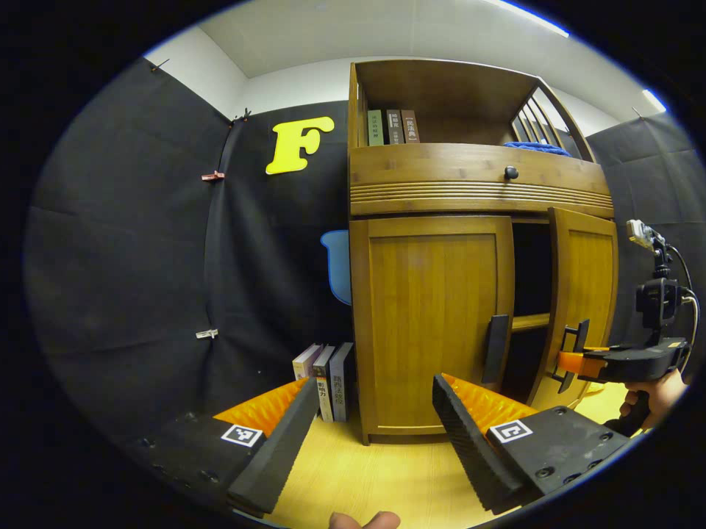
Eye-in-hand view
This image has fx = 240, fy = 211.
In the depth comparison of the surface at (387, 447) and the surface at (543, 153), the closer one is the surface at (543, 153).
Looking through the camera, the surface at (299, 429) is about 9cm away.
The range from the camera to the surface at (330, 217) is 86cm.
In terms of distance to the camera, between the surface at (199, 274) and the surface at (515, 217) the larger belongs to the surface at (199, 274).
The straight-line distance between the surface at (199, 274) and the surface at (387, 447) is 92cm.
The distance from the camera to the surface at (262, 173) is 90cm.
